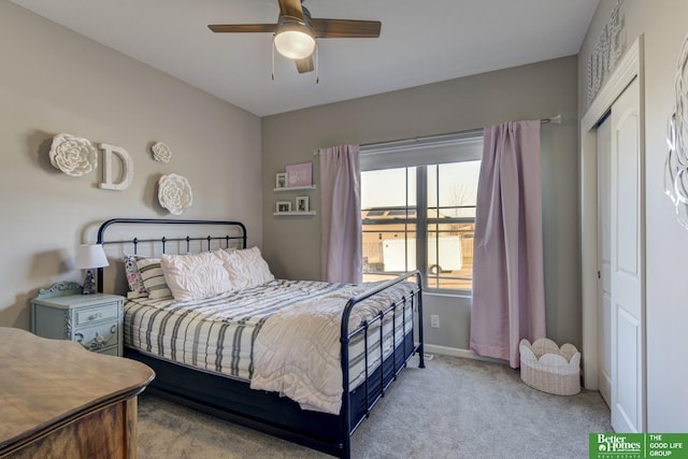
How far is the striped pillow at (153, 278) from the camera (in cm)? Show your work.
Opposite edges: (146, 257), (160, 299)
True size ≈ 34.5 cm
Size in the image = √((160 - 146)² + (299 - 257)²) = 44 px
Focal length ≈ 320 px
Distance = focal length × true size / size in the image = 320 × 34.5 / 44 = 250.9 cm
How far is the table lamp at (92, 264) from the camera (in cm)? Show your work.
Opposite edges: (90, 244), (90, 293)
True size ≈ 34.1 cm
Size in the image = 293 - 244 = 49 px
Distance = focal length × true size / size in the image = 320 × 34.1 / 49 = 222.7 cm
